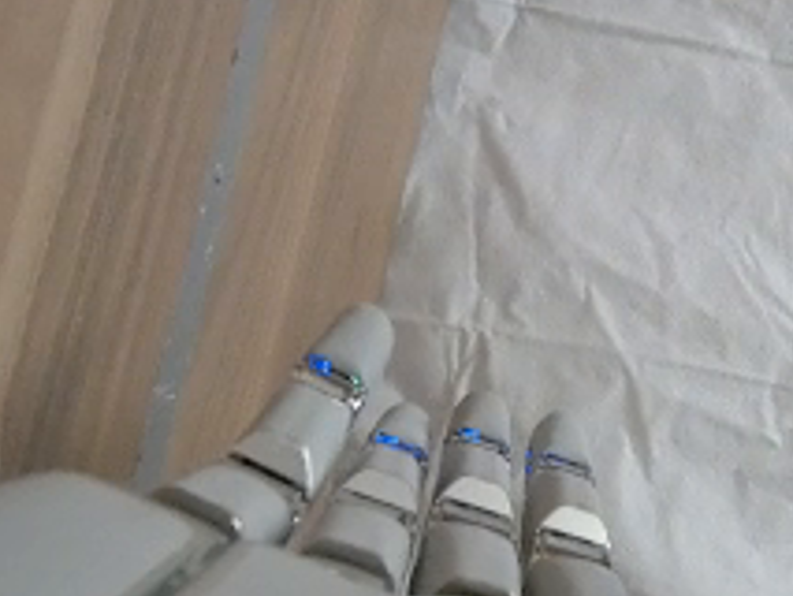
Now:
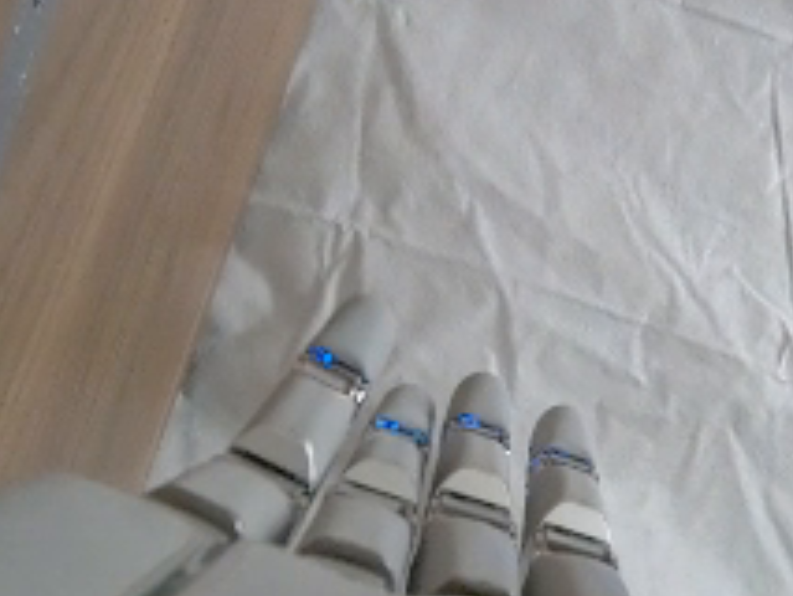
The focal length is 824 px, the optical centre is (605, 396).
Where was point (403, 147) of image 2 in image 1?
[516, 243]
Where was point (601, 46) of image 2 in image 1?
[695, 114]
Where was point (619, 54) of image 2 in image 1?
[715, 118]
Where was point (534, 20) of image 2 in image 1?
[627, 100]
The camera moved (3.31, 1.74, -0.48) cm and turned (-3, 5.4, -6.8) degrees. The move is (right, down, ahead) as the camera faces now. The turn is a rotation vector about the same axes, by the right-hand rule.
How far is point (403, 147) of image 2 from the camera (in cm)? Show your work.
In image 1: (516, 243)
Lens distortion: small, but non-square pixels can throw off triangulation
Depth ≈ 50.3 cm
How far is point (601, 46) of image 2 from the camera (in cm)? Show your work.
In image 1: (695, 114)
Lens distortion: small, but non-square pixels can throw off triangulation
Depth ≈ 53.4 cm
